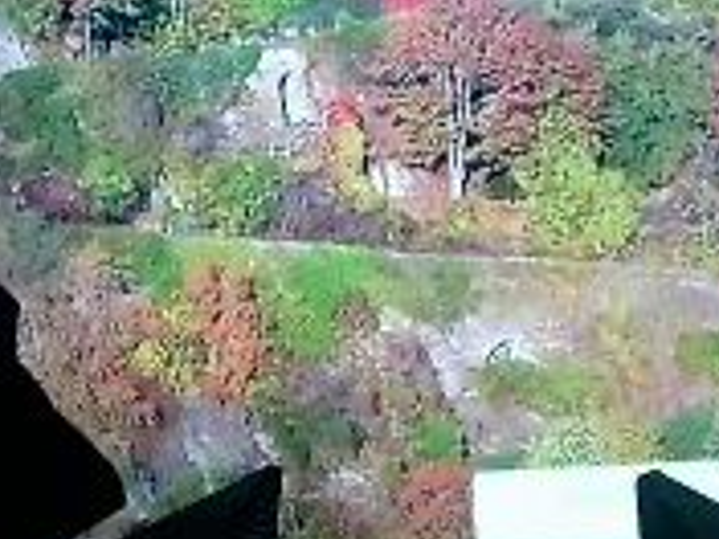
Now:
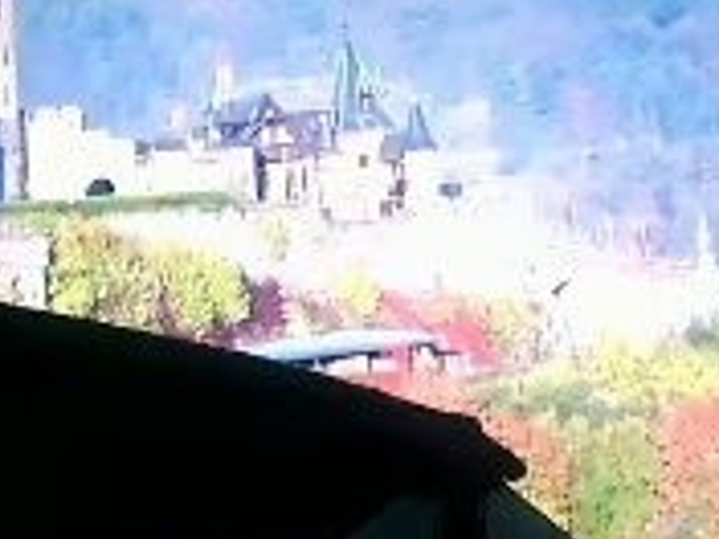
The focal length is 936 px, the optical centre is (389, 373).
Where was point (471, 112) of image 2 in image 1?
out of view
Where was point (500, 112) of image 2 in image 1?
out of view
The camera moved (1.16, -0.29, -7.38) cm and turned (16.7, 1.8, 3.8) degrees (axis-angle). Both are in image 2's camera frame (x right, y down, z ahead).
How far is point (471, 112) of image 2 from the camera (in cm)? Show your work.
In image 1: out of view, so can't triangulate
Depth ≈ 51.2 cm
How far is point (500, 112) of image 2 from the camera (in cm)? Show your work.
In image 1: out of view, so can't triangulate
Depth ≈ 51.3 cm
